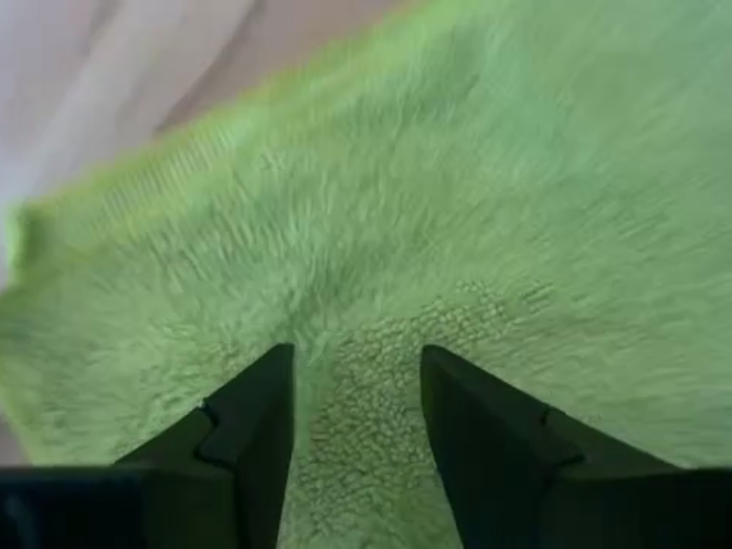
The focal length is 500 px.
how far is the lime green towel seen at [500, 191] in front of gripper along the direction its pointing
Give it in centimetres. 3.5 cm
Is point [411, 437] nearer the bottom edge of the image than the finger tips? yes
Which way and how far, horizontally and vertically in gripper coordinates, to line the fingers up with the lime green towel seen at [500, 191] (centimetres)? 4.0 cm to the right; 3.3 cm up
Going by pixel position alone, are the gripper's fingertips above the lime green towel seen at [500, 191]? no
